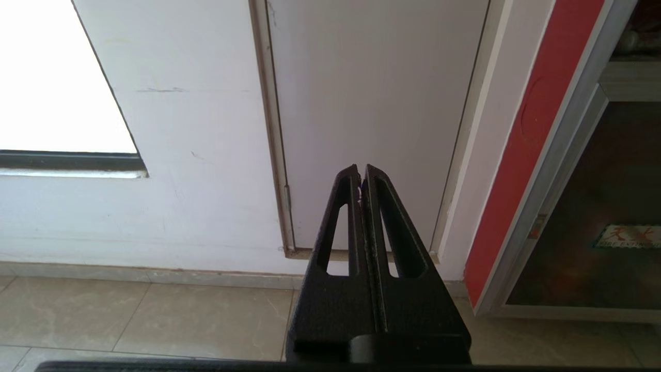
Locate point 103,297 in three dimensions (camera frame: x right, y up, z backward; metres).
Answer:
(-0.961, -0.457, -1.404)

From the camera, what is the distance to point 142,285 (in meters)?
1.435

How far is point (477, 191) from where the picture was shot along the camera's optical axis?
100.8 cm

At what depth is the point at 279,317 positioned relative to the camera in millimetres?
1272

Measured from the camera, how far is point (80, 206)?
122.8 cm

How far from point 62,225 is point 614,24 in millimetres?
1747

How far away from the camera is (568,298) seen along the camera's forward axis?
1012mm

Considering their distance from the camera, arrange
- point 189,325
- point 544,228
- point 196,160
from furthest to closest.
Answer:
point 189,325
point 196,160
point 544,228

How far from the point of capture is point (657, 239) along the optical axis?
82.8 cm

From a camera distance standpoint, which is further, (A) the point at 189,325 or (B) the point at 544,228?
(A) the point at 189,325

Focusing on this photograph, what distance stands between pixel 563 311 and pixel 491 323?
0.759 feet

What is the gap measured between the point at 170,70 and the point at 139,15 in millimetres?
135

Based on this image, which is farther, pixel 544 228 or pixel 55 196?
pixel 55 196

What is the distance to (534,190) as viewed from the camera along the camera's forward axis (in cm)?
76.9

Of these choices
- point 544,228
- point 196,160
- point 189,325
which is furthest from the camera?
point 189,325

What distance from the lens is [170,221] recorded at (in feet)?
4.017

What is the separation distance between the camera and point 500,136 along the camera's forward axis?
0.889 meters

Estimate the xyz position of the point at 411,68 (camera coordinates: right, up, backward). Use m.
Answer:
(0.205, 0.306, -0.840)

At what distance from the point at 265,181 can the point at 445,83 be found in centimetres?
59.5

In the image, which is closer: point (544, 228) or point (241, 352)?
point (544, 228)

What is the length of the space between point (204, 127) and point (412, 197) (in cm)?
67.8

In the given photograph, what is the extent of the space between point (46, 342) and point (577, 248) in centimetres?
181.8

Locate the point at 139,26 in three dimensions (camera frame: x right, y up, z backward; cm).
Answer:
(-46.1, 39.4, -80.2)
